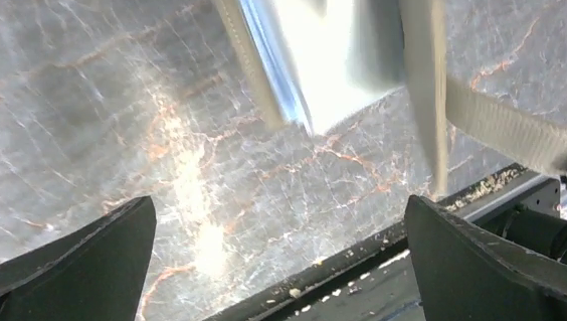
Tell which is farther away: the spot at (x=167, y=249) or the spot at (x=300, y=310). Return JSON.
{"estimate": "spot at (x=300, y=310)"}

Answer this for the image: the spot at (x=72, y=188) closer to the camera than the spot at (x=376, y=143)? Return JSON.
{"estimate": true}

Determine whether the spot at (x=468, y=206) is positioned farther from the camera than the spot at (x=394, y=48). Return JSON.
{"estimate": true}

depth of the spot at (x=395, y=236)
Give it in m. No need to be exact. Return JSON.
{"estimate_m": 0.43}

